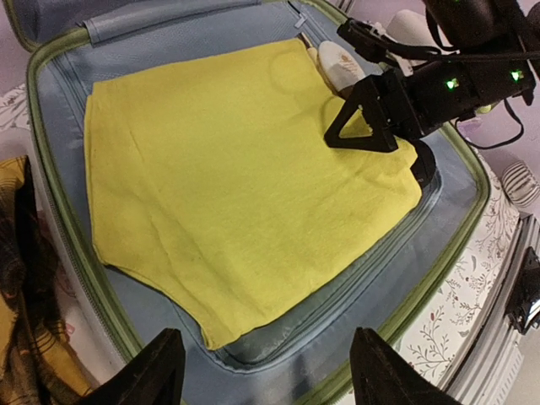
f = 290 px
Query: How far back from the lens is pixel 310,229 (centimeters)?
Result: ~24.7cm.
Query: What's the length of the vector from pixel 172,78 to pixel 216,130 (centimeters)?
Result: ~7.6cm.
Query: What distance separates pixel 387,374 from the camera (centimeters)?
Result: ~6.3cm.
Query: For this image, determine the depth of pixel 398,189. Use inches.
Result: ~10.7in.
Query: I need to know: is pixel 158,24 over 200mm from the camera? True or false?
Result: True.
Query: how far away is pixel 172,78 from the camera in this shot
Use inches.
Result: ~10.5in.
